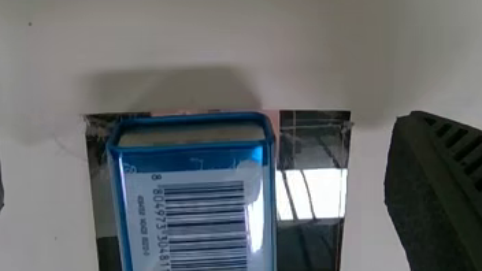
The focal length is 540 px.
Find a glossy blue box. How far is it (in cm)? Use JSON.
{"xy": [204, 268], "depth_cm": 12.9}
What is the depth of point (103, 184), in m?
0.145
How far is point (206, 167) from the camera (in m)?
0.120
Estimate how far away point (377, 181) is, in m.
0.147
